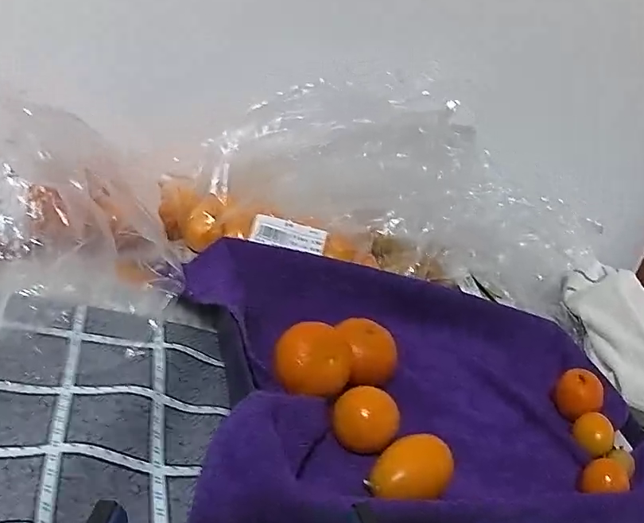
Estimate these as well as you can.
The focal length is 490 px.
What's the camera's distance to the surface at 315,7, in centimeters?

43 cm

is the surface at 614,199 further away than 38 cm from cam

yes

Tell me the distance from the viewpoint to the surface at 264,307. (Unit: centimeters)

30 cm

